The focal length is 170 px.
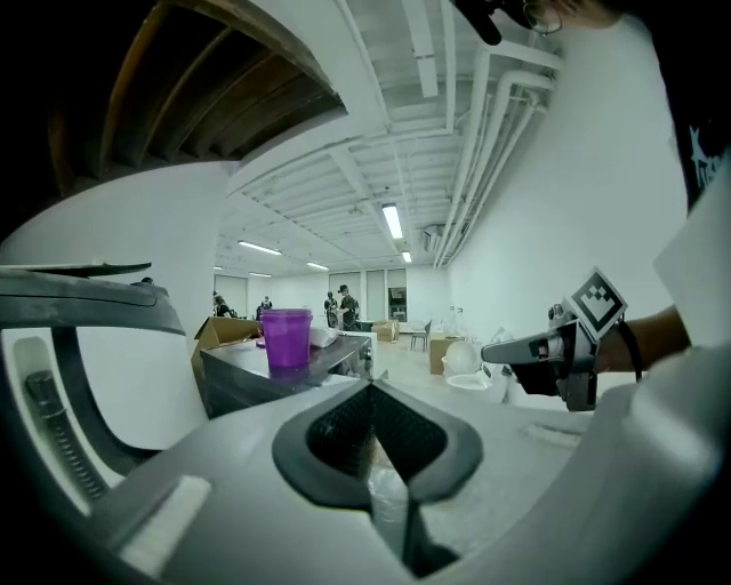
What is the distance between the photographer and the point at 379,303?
4885 millimetres

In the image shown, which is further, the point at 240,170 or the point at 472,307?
the point at 472,307

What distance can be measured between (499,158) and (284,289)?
205.50 inches

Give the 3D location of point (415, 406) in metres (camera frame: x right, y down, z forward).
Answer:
(0.023, 0.054, 0.073)

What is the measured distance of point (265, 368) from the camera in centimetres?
42.8

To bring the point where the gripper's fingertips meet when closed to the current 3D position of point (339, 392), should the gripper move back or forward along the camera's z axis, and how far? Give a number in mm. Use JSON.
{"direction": "back", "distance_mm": 23}

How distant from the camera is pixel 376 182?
206.9cm

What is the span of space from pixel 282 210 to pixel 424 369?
12.423ft

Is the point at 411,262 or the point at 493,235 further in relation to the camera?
the point at 411,262

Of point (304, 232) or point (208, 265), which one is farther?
point (304, 232)

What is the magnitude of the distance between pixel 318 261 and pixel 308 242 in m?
0.634

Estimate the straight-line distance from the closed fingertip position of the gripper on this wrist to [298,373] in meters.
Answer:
0.397

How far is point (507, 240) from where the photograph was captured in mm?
1519

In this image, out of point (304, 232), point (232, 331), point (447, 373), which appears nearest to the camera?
point (232, 331)

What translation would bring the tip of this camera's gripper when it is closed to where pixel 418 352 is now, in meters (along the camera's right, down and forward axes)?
(1.250, 1.384, 3.899)

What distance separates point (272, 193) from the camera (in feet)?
6.939

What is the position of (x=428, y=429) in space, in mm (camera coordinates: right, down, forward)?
(27, 58, 61)

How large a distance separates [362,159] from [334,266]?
3.390m

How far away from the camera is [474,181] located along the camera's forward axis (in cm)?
142.3

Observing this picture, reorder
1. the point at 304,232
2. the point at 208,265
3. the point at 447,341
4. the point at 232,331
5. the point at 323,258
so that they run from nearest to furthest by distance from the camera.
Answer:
the point at 232,331
the point at 208,265
the point at 447,341
the point at 304,232
the point at 323,258

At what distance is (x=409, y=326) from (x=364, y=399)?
479.6 cm

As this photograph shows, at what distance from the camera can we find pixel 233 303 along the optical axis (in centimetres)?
406.1

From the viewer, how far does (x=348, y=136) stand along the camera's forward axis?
1122 millimetres

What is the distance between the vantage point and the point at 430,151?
58.74 inches

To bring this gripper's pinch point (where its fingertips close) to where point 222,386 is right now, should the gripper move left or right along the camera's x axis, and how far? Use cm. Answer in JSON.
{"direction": "left", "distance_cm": 49.7}

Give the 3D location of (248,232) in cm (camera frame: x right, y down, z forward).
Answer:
(-252.9, -131.2, 313.1)

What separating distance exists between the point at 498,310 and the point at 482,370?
30.28 inches
